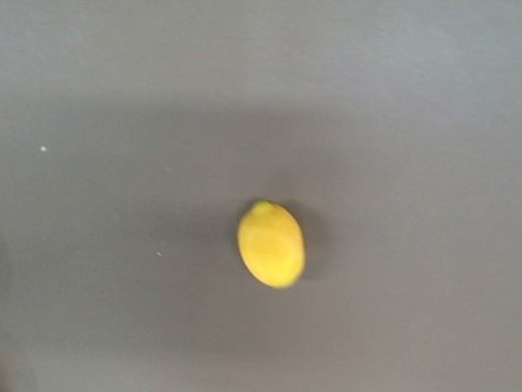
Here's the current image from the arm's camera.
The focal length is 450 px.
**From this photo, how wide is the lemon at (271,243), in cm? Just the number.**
8.5

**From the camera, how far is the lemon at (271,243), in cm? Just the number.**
43.7

